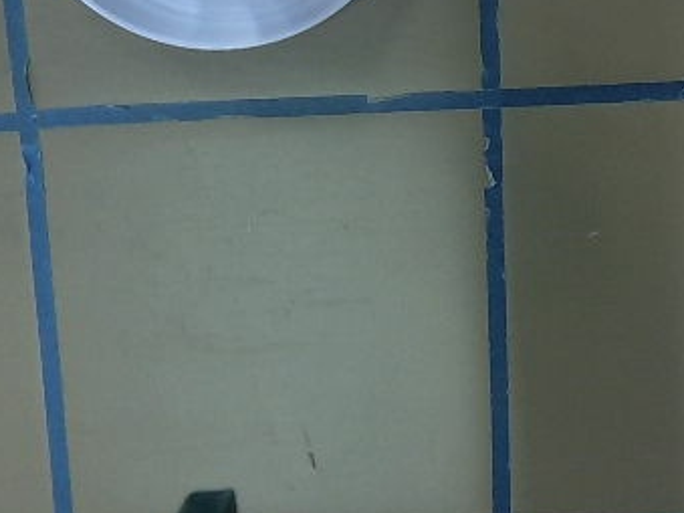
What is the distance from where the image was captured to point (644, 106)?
46.7 centimetres

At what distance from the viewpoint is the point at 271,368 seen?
1.715 feet

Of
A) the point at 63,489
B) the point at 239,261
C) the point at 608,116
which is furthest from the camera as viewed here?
the point at 63,489

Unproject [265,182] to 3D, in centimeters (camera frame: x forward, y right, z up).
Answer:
(49.9, -4.0, 3.9)

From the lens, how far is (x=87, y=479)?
0.55m

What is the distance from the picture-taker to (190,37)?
0.47 metres

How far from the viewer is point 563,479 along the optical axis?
0.52 metres

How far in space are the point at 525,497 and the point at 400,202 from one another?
0.18 m

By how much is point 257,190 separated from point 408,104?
9.2 centimetres

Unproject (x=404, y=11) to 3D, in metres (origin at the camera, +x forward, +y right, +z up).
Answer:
(0.470, 0.032, 0.125)

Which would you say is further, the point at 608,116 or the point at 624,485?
the point at 624,485

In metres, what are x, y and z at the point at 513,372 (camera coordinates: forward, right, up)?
(0.508, 0.093, -0.063)

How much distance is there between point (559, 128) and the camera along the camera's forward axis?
475 millimetres

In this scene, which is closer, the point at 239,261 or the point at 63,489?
the point at 239,261

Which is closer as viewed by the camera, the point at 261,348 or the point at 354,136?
the point at 354,136

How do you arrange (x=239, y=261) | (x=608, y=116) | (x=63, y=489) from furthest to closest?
(x=63, y=489)
(x=239, y=261)
(x=608, y=116)

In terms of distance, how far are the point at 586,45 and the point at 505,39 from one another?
4.2 centimetres

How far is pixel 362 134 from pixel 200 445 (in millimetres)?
194

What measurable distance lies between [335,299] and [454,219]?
78 mm

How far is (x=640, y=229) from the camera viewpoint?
48.3 centimetres

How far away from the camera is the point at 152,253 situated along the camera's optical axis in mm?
515

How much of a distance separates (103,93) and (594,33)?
10.08 inches

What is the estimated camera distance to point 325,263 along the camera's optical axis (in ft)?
1.66
